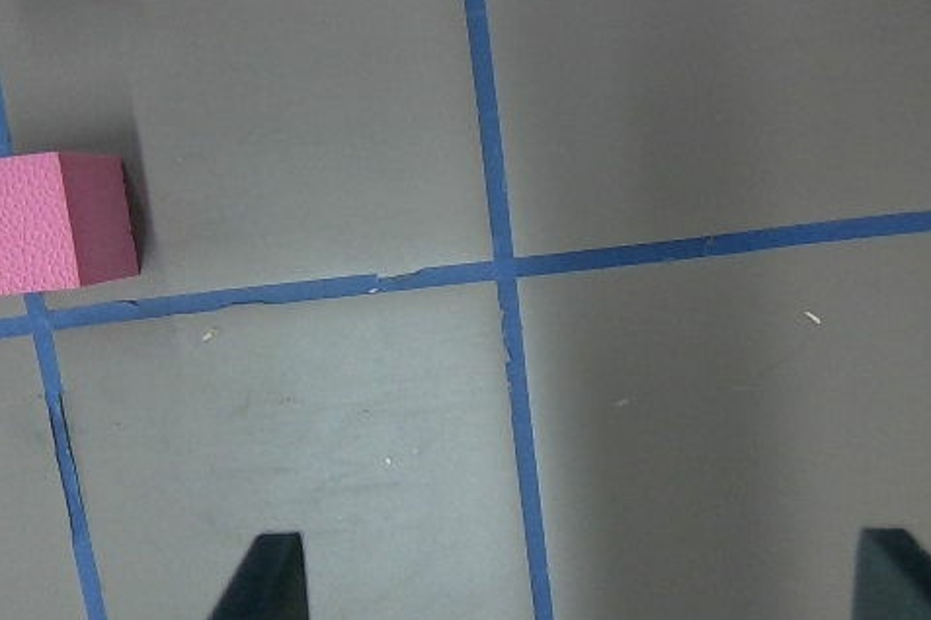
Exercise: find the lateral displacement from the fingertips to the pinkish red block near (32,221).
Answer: left 225 mm
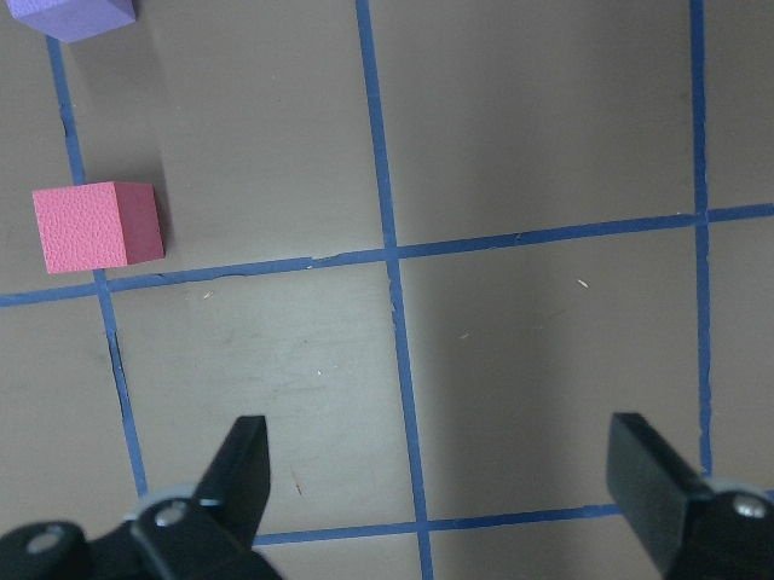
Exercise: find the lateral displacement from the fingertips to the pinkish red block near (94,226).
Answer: left 227 mm
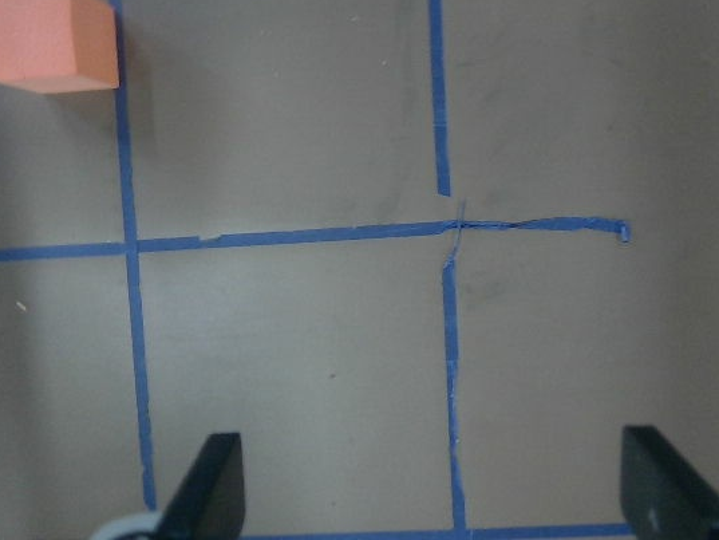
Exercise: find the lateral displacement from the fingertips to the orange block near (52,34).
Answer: left 236 mm
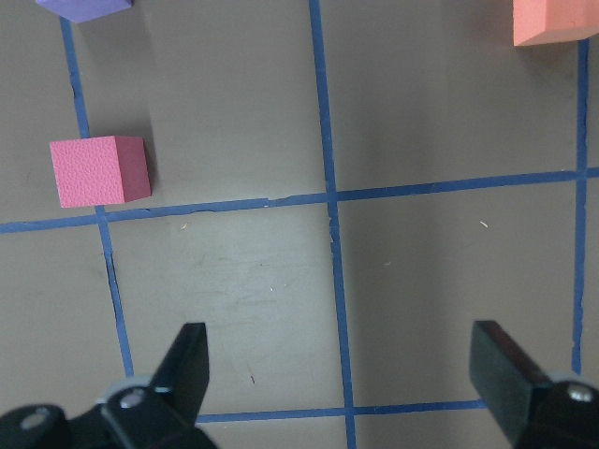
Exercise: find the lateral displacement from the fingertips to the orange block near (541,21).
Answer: right 170 mm
